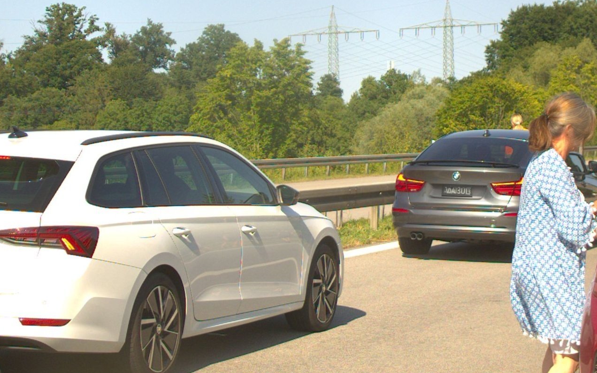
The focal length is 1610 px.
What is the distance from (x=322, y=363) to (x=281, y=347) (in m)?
0.83

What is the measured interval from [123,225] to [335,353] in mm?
2415

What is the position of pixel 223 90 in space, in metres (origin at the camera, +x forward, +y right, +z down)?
(77.63, -3.62, -4.63)

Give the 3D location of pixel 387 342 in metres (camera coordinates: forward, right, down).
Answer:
(11.38, 0.63, 1.09)

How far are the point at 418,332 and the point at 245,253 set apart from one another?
219cm

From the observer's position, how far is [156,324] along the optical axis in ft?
30.0

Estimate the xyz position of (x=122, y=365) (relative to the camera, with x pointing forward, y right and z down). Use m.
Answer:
(8.98, -0.98, 0.99)

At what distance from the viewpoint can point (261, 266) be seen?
1049 centimetres

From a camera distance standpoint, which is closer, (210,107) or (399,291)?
(399,291)

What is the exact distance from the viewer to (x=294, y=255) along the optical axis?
10941 millimetres

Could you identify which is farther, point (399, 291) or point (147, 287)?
point (399, 291)

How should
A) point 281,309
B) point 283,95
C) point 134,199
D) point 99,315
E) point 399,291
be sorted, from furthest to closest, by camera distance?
1. point 283,95
2. point 399,291
3. point 281,309
4. point 134,199
5. point 99,315

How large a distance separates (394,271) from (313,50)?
2360 inches

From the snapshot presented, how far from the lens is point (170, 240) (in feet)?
30.4

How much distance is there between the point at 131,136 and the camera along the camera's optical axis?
33.0ft

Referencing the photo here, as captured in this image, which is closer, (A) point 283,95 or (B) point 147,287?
(B) point 147,287

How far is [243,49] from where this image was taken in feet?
248

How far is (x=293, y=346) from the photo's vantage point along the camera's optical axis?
36.9 feet

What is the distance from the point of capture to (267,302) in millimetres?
10568

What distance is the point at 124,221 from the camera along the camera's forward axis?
894cm

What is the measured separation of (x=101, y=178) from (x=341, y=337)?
3.32 meters

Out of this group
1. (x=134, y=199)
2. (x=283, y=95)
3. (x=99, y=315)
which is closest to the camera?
(x=99, y=315)

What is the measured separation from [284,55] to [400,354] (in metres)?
67.7
